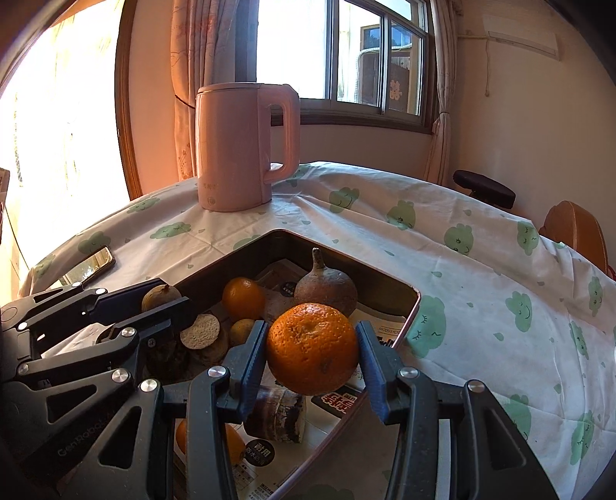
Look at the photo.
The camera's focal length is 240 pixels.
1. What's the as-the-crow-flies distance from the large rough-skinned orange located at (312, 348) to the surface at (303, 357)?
0.5cm
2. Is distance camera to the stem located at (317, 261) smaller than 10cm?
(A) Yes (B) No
B
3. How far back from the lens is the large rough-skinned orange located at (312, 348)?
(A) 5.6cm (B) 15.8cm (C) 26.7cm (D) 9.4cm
D
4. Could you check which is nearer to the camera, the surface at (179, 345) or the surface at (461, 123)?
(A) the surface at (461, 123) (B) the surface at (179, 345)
B
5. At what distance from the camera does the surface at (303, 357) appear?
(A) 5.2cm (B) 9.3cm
B
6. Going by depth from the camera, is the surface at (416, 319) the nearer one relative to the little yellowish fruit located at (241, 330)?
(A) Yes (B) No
B
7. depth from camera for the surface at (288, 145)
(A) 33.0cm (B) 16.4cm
A
